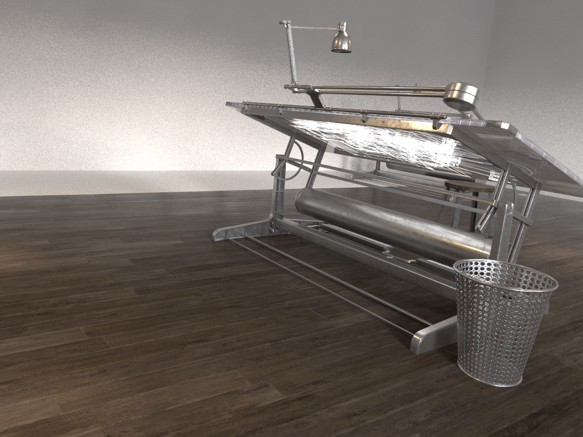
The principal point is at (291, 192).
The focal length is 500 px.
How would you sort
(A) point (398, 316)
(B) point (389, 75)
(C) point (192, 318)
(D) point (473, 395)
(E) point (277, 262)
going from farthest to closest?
1. (B) point (389, 75)
2. (E) point (277, 262)
3. (A) point (398, 316)
4. (C) point (192, 318)
5. (D) point (473, 395)

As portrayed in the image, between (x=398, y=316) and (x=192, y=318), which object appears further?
(x=398, y=316)

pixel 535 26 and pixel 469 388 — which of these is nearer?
pixel 469 388

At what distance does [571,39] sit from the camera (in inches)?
342

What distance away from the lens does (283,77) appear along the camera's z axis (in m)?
7.33

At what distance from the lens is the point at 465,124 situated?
188cm

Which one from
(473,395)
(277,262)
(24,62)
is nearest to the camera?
(473,395)

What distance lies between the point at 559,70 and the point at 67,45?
7926mm

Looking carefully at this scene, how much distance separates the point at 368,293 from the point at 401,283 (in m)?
0.36

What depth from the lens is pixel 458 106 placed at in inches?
69.5

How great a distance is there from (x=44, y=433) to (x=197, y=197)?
11.7 ft

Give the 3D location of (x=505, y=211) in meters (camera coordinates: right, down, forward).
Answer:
(0.90, 0.08, 2.13)

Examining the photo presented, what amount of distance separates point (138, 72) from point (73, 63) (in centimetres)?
75

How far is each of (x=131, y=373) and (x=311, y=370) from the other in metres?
0.60

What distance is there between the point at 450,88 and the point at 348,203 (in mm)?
1498

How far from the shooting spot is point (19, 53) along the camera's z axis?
17.6 feet

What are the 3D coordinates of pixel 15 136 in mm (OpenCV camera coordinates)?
(-3001, -602, 5485)

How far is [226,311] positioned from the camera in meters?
2.20

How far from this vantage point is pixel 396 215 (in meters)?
2.86

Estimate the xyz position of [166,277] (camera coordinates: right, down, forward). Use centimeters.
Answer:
(-64, 43, 257)

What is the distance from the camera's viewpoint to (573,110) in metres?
8.69

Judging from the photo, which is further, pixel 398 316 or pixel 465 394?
pixel 398 316

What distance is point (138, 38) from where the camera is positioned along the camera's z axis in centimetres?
605
